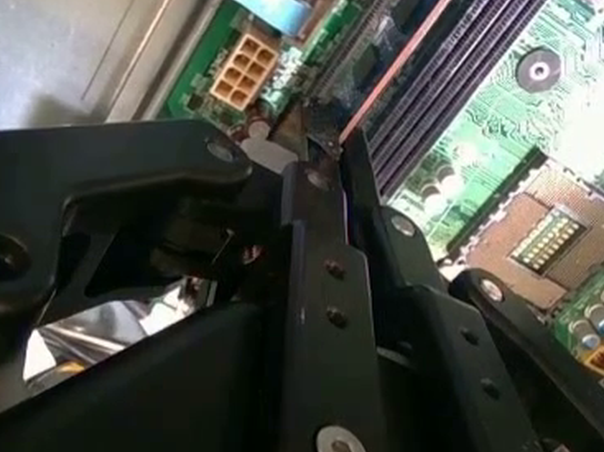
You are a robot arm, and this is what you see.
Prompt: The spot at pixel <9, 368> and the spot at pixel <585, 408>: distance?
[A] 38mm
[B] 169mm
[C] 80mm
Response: C

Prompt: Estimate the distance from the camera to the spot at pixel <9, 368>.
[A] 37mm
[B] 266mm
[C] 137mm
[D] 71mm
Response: D

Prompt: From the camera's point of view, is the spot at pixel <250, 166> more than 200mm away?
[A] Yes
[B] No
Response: B

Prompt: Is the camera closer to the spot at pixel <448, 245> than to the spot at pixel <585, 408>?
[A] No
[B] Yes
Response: A

